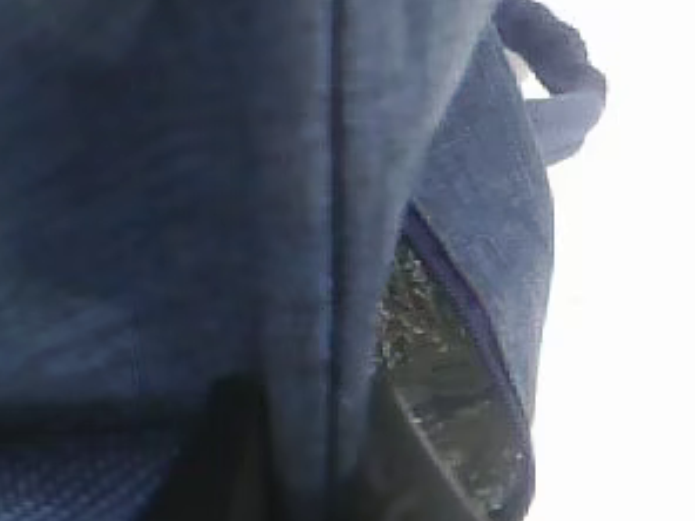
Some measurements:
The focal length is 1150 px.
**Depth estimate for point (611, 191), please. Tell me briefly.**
Relative to the camera, point (611, 191) sits at a depth of 34.6 centimetres.

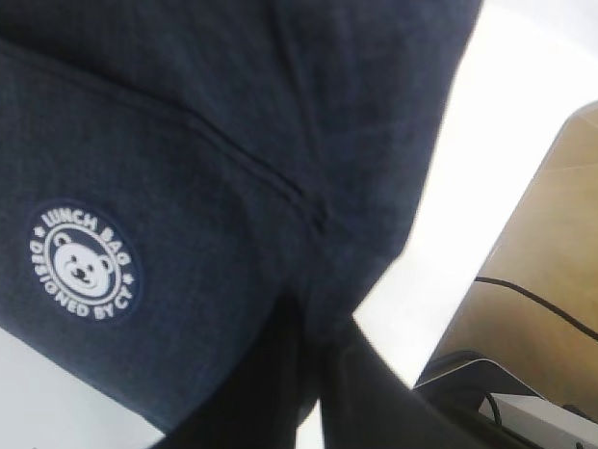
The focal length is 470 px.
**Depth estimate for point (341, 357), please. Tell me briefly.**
Relative to the camera, point (341, 357) sits at a depth of 8.9 centimetres.

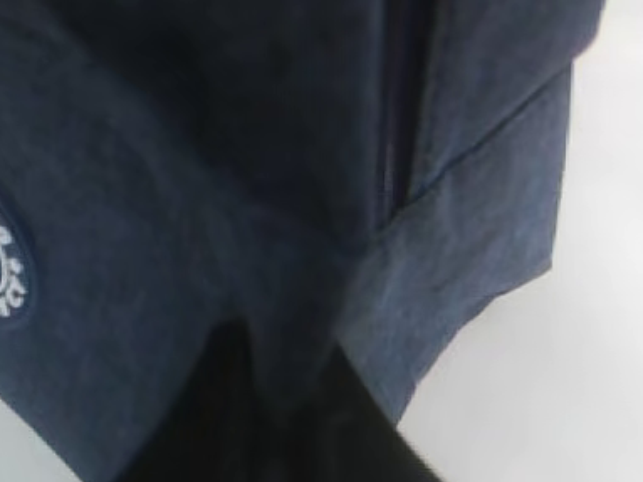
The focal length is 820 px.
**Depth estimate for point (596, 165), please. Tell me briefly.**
Relative to the camera, point (596, 165) sits at a depth of 23.9 centimetres.

